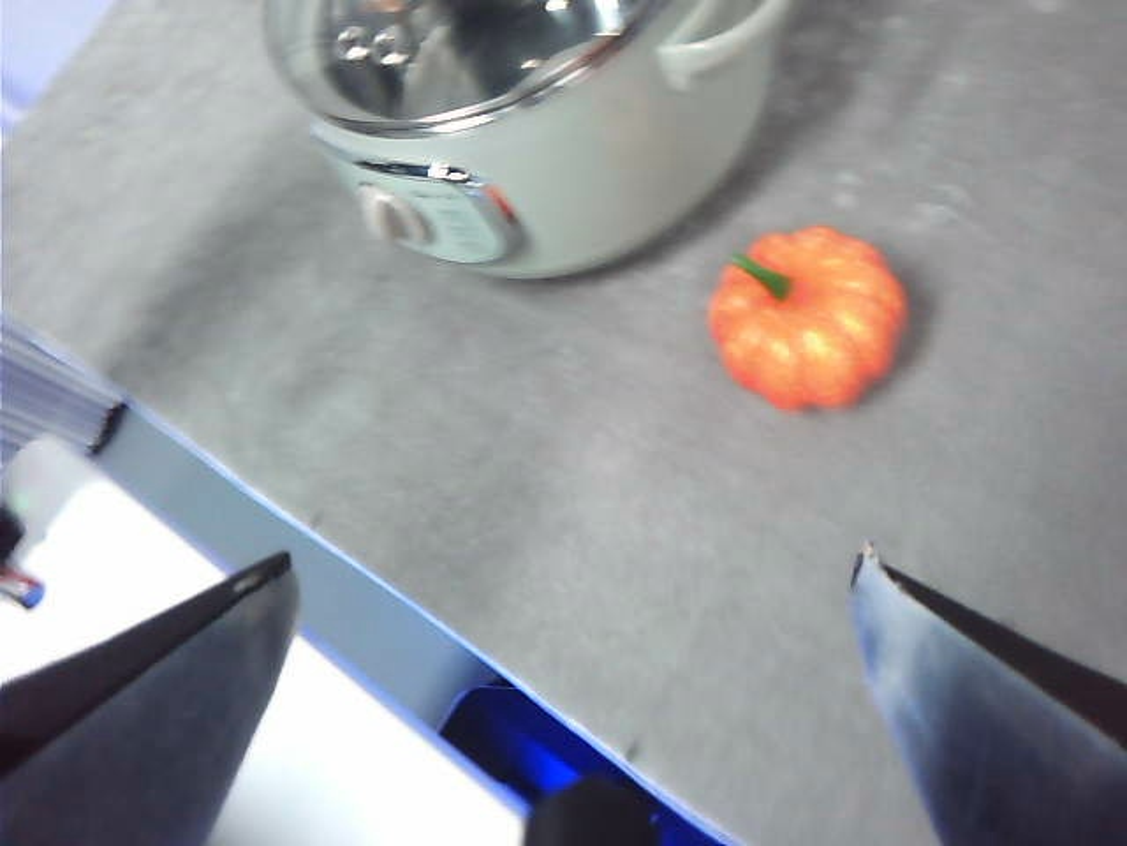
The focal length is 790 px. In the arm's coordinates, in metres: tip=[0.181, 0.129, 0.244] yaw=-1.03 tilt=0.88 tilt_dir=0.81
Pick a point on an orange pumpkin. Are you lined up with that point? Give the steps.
Orange pumpkin: at (807, 316)
Where the gripper would land if lowered straight down: (737, 724)
Offset right in the image ≈ 0.049 m
Offset up in the image ≈ 0.158 m
Image right, in the arm's axes = (cos(yaw), sin(yaw)) = (cos(-1.03), sin(-1.03)) = (0.515, -0.857)
Image up, in the arm's axes = (-sin(yaw), cos(yaw)) = (0.857, 0.515)
Move = offset right · image right + offset up · image up = 0.049 · (0.515, -0.857) + 0.158 · (0.857, 0.515) = (0.161, 0.039) m
New position = tip + move = (0.181, 0.129) + (0.161, 0.039) = (0.342, 0.168) m
Distance to move = √(0.161² + 0.039²) = 0.166 m
Lined up (within 0.02 m)? 0.166 ≥ 0.02, so no
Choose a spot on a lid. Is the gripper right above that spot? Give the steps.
Lid: at (384, 66)
Where the gripper would land if lowered straight down: (737, 724)
Offset right in the image ≈ -0.171 m
Offset up in the image ≈ 0.365 m
Image right, in the arm's axes = (cos(yaw), sin(yaw)) = (cos(-1.03), sin(-1.03)) = (0.515, -0.857)
Image up, in the arm's axes = (-sin(yaw), cos(yaw)) = (0.857, 0.515)
Move = offset right · image right + offset up · image up = -0.171 · (0.515, -0.857) + 0.365 · (0.857, 0.515) = (0.225, 0.335) m
New position = tip + move = (0.181, 0.129) + (0.225, 0.335) = (0.406, 0.464) m
Distance to move = √(0.225² + 0.335²) = 0.404 m
Lined up (within 0.02 m)? 0.404 ≥ 0.02, so no
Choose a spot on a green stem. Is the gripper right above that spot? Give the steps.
Green stem: at (777, 282)
Where the gripper would land if lowered straight down: (737, 724)
Offset right in the image ≈ 0.038 m
Offset up in the image ≈ 0.173 m
Image right, in the arm's axes = (cos(yaw), sin(yaw)) = (cos(-1.03), sin(-1.03)) = (0.515, -0.857)
Image up, in the arm's axes = (-sin(yaw), cos(yaw)) = (0.857, 0.515)
Move = offset right · image right + offset up · image up = 0.038 · (0.515, -0.857) + 0.173 · (0.857, 0.515) = (0.168, 0.057) m
New position = tip + move = (0.181, 0.129) + (0.168, 0.057) = (0.349, 0.186) m
Distance to move = √(0.168² + 0.057²) = 0.177 m
Lined up (within 0.02 m)? 0.177 ≥ 0.02, so no
